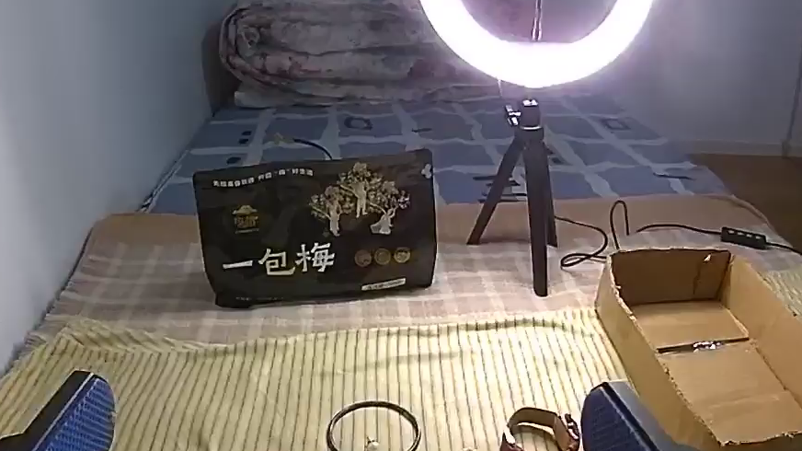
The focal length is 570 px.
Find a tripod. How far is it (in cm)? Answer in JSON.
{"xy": [526, 121], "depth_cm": 57.2}
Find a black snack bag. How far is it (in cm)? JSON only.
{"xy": [352, 225], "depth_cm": 57.0}
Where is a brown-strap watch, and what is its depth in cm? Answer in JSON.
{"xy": [552, 425], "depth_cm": 39.9}
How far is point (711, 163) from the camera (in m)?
1.820
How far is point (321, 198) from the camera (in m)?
0.558
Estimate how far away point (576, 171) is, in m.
0.931
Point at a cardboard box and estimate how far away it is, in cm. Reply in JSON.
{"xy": [731, 371], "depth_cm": 42.5}
